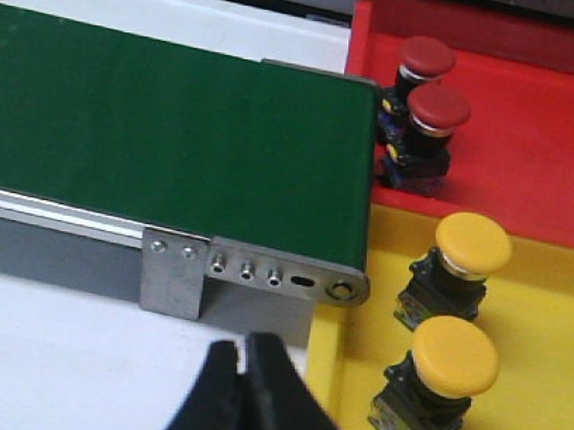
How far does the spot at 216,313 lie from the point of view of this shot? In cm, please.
Estimated at 39.0 cm.
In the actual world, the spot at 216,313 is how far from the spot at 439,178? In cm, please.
Approximately 17.3 cm.
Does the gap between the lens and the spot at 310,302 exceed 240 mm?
yes
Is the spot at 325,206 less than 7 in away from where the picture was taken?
no
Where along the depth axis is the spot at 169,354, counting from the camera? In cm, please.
Close to 36.8 cm.
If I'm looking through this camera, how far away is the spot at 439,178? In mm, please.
Roughly 458 mm.
